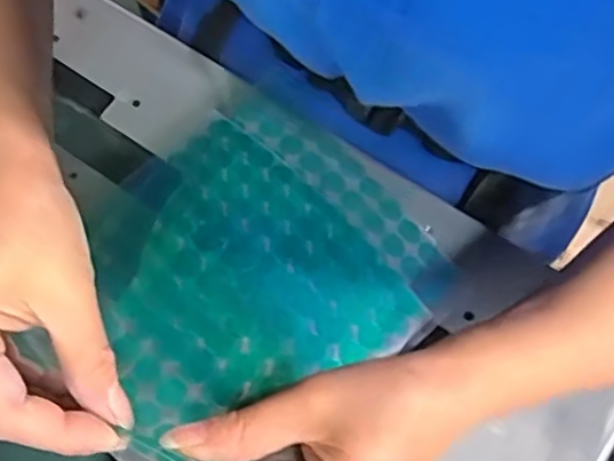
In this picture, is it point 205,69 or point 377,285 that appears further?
point 205,69

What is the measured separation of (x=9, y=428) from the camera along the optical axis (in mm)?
230

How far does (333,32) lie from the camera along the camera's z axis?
0.289 meters

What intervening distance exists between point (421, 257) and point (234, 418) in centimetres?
12.2

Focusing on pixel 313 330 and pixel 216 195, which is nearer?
pixel 313 330

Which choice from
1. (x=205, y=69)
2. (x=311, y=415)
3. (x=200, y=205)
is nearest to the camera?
(x=311, y=415)

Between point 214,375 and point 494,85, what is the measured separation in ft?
0.485

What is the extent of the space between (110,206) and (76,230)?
0.220 feet

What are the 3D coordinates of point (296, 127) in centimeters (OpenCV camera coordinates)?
(-0.6, -4.7, 35.3)

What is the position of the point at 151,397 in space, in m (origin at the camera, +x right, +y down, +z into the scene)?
(-0.060, 0.064, 0.277)

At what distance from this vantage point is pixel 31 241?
0.241 meters

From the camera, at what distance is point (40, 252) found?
0.242 meters

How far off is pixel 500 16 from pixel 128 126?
22.9 centimetres

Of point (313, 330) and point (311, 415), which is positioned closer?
point (311, 415)

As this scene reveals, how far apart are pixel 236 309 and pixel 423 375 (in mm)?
79

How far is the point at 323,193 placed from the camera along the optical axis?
334 millimetres

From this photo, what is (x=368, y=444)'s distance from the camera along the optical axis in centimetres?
24.5

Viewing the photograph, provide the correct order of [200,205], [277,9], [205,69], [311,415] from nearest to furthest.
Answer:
[311,415] → [277,9] → [200,205] → [205,69]

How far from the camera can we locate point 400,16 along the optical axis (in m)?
0.264

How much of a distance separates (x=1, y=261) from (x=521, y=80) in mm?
190

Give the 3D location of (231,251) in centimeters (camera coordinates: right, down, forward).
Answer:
(-3.3, 0.9, 31.2)

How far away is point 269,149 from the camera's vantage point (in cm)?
34.2

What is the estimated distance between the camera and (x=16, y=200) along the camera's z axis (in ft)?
0.797
